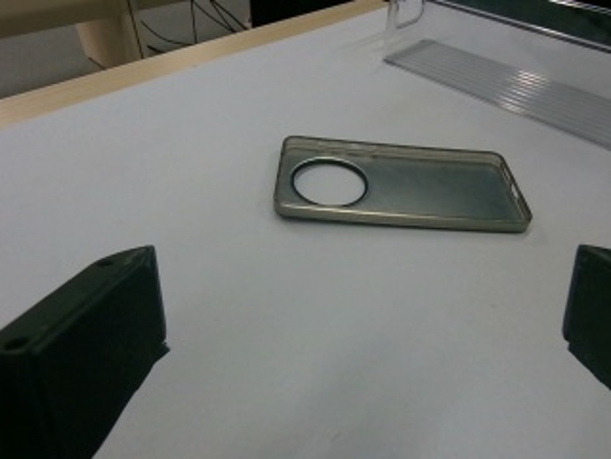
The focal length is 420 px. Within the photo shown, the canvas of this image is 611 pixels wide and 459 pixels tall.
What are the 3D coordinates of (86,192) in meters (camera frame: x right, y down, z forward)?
(-0.143, -0.024, 0.281)

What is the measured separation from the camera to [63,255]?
0.24 meters

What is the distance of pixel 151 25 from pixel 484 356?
91.76 inches

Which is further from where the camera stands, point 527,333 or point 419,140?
point 419,140

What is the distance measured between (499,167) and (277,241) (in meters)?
0.18

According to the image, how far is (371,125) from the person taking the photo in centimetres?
35.2

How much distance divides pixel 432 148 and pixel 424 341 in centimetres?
17.1

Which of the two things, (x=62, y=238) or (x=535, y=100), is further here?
(x=535, y=100)

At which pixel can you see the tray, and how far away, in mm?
[545,65], 358 mm

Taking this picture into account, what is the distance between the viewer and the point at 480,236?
0.26m

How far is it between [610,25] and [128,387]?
0.45 metres

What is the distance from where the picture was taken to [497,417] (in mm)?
176

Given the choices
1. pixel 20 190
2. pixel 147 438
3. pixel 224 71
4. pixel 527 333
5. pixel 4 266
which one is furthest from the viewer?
pixel 224 71

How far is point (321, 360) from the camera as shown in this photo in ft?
0.64

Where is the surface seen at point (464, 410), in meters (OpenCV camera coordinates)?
(0.071, 0.080, 0.178)

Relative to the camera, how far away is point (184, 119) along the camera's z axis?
1.152 feet

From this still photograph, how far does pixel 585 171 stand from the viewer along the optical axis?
0.31 meters

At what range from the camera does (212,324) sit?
209 mm
